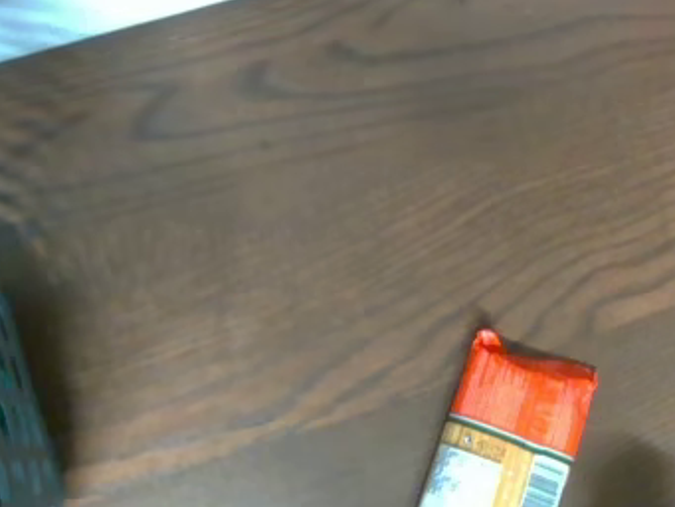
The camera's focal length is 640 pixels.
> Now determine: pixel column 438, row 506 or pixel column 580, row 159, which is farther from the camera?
pixel column 580, row 159
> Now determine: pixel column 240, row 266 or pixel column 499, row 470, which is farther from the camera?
pixel column 240, row 266
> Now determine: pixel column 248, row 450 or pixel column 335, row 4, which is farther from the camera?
pixel column 335, row 4
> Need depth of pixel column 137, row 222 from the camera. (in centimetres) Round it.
49
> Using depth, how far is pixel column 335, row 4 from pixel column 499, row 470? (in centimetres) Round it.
38
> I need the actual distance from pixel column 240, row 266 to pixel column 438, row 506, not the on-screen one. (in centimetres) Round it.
22
